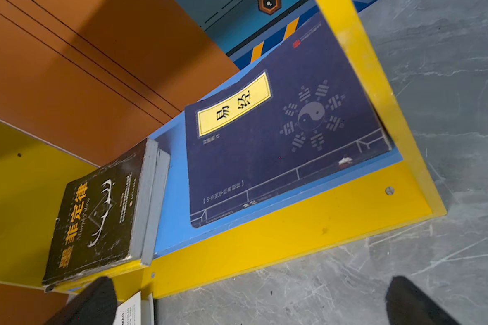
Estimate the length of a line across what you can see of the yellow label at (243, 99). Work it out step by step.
Real size ≈ 9.2 cm
Opposite edges: (198, 126), (269, 84)
Size in the image = √((269 − 198)² + (126 − 84)²) = 82 px
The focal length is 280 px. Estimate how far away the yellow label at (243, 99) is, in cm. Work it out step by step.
Distance = focal length × real size / size in the image = 280 × 9.2 / 82 = 31.4 cm
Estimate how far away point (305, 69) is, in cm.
25.0
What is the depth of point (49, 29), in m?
0.545
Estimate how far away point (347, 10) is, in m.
0.120
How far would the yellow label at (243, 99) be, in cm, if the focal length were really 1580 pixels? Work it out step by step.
Distance = focal length × real size / size in the image = 1580 × 9.2 / 82 = 177.3 cm
